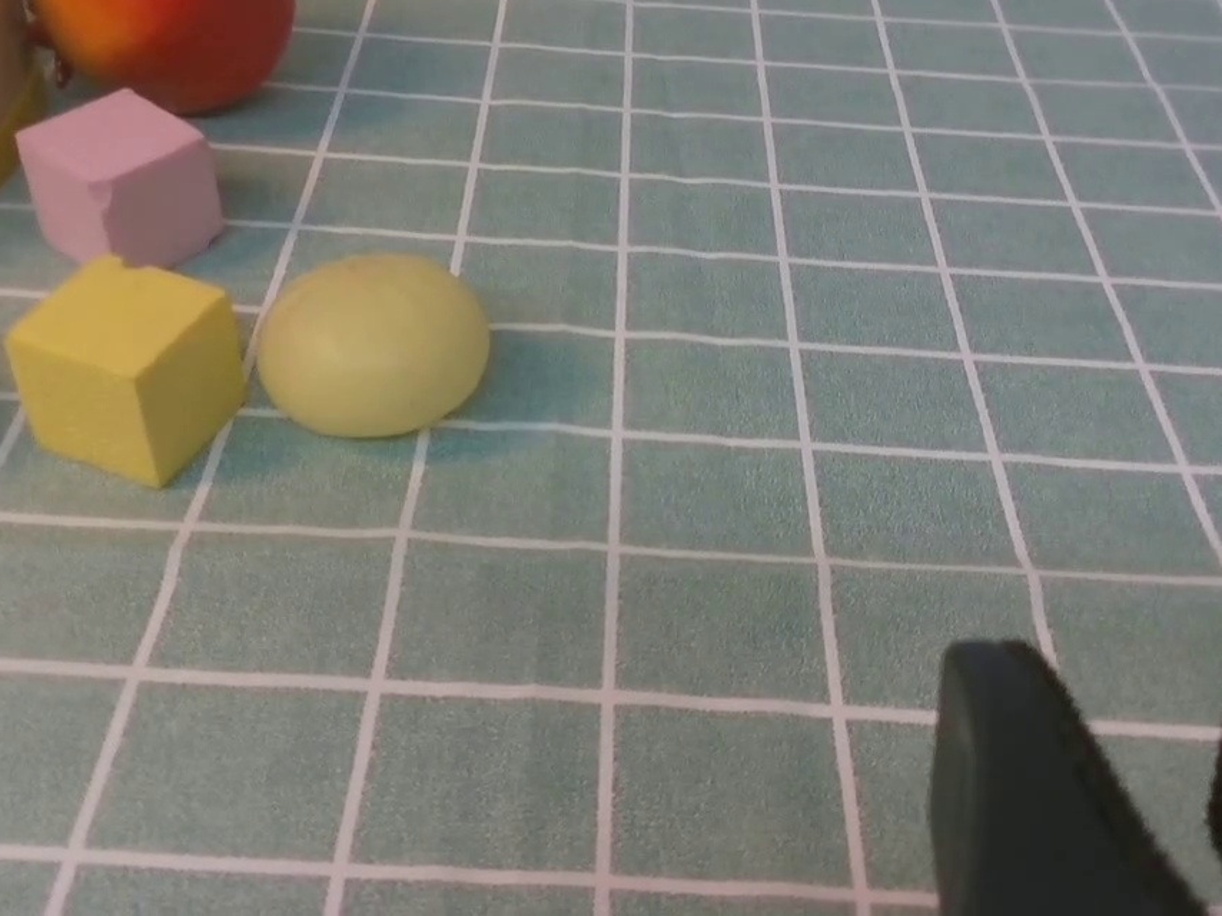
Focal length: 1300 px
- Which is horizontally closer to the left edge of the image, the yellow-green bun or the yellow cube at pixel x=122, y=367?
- The yellow cube.
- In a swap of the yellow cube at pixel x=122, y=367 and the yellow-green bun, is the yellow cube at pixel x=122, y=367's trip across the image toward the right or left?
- Right.
